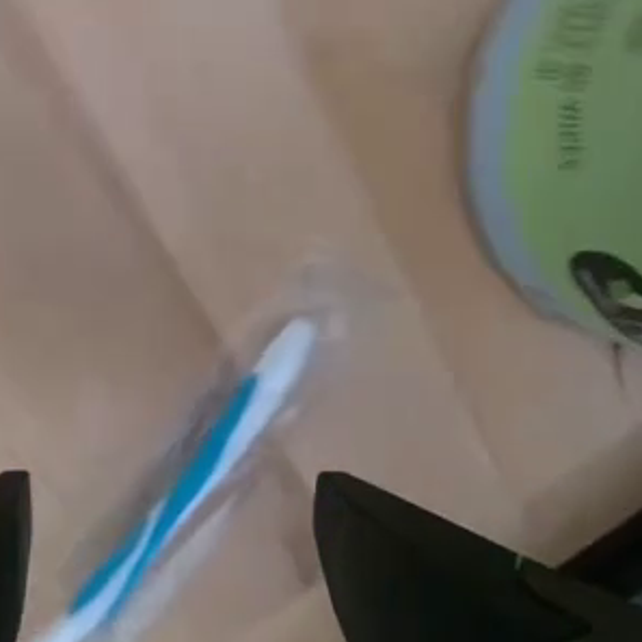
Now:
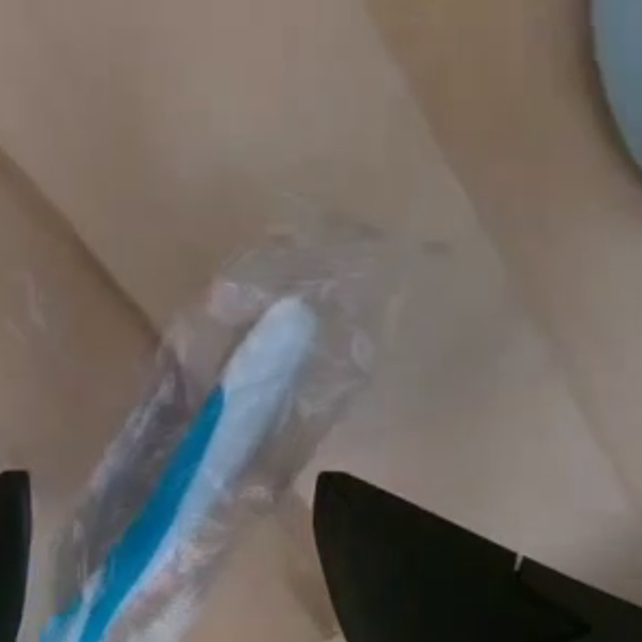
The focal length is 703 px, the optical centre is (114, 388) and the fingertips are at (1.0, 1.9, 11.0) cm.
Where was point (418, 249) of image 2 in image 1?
[377, 295]
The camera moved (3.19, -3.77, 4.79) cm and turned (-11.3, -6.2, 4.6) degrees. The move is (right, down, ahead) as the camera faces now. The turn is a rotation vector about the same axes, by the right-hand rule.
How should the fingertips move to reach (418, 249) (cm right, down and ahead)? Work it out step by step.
In image 1: (377, 295)
Lens distortion: small
With the camera's turn undone = (377, 295) rotated by (11.3, 6.2, -4.6) degrees = (469, 113)
Parallax in y = 113 − 249 = -136 px
Pixels from centre = 113 − 388 = -275 px
Depth = (focal length × move down − pixels from centre × move ahead) / parallax = (703 × (-3.77) − (-275) × 4.79) / (-136) = (-2650.31 − (-1317.25)) / (-136) = -1333.06 / (-136) = 9.8 cm
Right of the camera = (x − centre x) × depth / focal length = (418 − 114) × 9.8 / 703 = 4.2 cm
Down from the camera = (y − centre y) × depth / focal length = (249 − 388) × 9.8 / 703 = -1.9 cm
From the fingertips = (right, down, depth) − fingertips = (4.2, -1.9, 9.8) − (1.0, 1.9, 11.0) = (3.2, -3.8, -1.2) cm
Between the fingers? no
